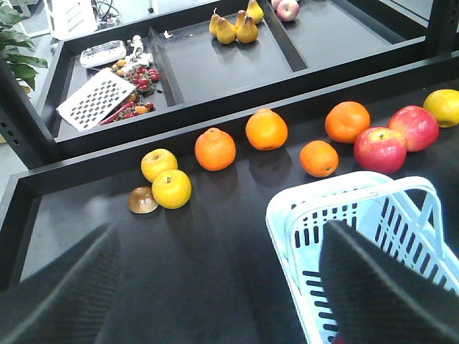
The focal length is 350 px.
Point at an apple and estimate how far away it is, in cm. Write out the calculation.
Location: (418, 125)
Endpoints: (400, 109), (430, 144)
Apparent span = sqrt((430 - 400)^2 + (144 - 109)^2) = 46 px
Actual span ≈ 8.8 cm
Depth = focal length * actual span / apparent span = 350 * 8.8 / 46 = 67.0 cm
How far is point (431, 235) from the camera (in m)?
0.446
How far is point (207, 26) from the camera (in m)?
1.411
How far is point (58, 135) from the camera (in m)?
1.021
